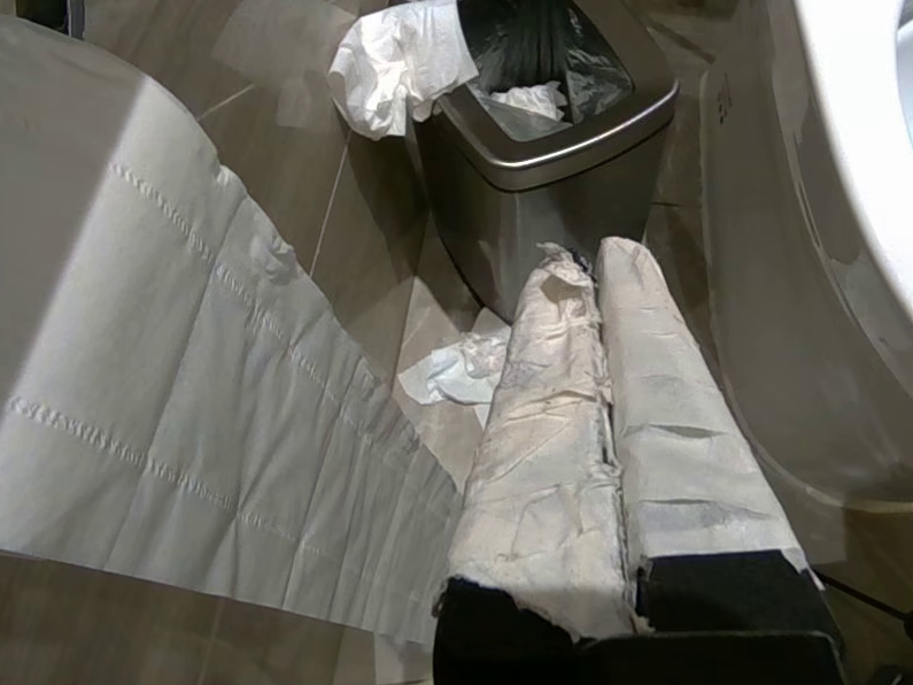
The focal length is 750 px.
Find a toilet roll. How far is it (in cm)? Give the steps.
Position in the image: (87, 395)
Endpoints: (85, 565), (180, 104)
Span in the image = sqrt((180 - 85)**2 + (565 - 104)**2) = 471 px
Actual span ~ 10.5 cm
Depth = focal length * actual span / span in the image = 750 * 10.5 / 471 = 16.7 cm
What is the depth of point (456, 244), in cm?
70.1
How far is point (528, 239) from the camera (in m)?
0.621
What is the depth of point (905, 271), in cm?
36.0
